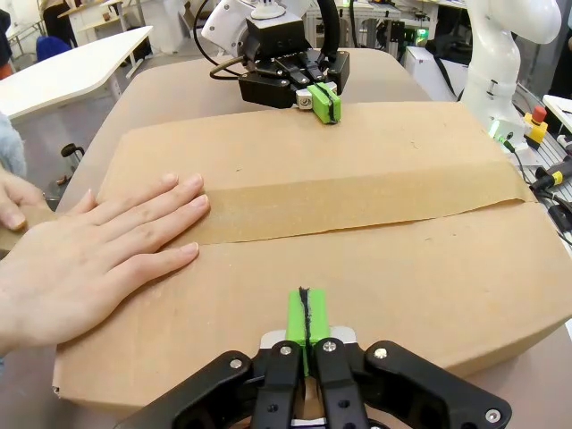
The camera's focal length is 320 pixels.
| camera-to-point at (145, 117) distance (metres) | 0.513 |
| the point at (191, 305) camera distance (metres) | 0.174 |
| the point at (437, 56) distance to camera (metres) | 1.644 |
